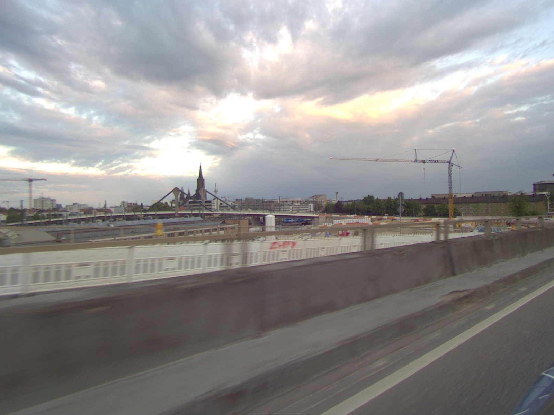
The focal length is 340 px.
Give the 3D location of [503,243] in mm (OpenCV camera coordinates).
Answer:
(5407, 829, 8216)

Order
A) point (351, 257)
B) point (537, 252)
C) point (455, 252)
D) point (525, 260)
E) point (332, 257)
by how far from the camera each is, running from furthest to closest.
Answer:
point (351, 257), point (332, 257), point (537, 252), point (525, 260), point (455, 252)

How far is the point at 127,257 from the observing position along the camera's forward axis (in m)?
8.77

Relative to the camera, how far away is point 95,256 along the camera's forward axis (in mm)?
8260

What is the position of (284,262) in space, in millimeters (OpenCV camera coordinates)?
(255, 1909, 12486)

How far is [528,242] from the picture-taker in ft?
30.8

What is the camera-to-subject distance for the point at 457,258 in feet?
21.5

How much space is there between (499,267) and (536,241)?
3.94 metres

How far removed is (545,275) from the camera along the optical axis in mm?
7311

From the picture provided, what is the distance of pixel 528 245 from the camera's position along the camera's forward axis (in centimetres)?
932

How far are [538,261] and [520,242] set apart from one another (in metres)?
1.31

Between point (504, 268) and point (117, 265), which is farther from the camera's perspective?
point (117, 265)

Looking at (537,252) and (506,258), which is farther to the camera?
(537,252)

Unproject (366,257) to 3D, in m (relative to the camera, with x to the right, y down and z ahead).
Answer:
(4.16, 2.26, 16.06)

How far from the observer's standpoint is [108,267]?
27.3 feet

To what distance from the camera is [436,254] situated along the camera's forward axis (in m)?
6.02

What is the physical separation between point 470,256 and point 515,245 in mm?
2873

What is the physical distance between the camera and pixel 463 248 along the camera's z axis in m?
6.74

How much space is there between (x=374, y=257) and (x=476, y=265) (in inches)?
351

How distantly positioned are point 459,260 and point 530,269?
77.1 inches

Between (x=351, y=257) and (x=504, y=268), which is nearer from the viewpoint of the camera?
(x=504, y=268)

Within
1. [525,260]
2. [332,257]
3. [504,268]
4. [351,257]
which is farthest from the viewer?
[351,257]

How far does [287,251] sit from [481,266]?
6678mm
